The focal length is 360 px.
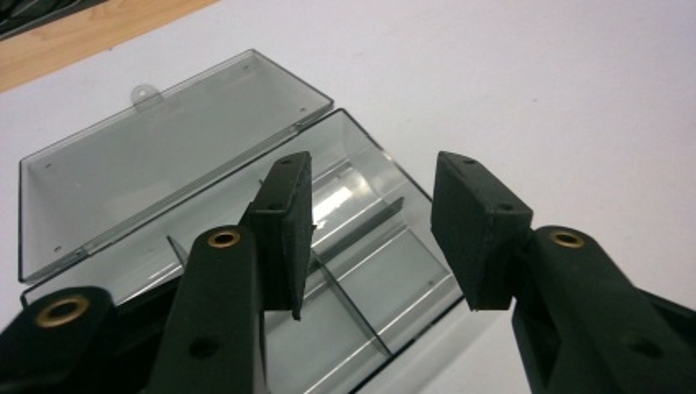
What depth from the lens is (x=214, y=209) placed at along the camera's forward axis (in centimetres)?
20.7

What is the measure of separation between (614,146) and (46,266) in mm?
351

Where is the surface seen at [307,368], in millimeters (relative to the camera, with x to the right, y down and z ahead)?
(-20, 90, 184)

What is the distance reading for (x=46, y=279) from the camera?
16.4 cm

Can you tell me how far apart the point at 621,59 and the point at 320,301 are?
1.032 ft

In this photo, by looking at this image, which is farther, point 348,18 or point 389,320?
point 348,18

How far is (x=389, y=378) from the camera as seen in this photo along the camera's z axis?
0.182m

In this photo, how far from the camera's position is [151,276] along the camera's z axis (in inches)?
8.12

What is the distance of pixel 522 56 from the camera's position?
0.977 feet

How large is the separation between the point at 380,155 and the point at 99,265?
157mm

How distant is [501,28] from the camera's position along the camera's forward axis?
31.5 cm

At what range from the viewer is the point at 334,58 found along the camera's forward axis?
0.297 metres

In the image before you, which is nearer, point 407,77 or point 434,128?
point 434,128

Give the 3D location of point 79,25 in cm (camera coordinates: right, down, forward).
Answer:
(-25.4, -16.3, 33.6)

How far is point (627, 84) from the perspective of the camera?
0.281m

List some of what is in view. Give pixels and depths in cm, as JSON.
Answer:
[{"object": "box", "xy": [386, 271], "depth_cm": 20.8}]

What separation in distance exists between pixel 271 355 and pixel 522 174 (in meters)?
0.195

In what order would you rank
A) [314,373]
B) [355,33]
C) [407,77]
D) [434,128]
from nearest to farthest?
[314,373]
[434,128]
[407,77]
[355,33]
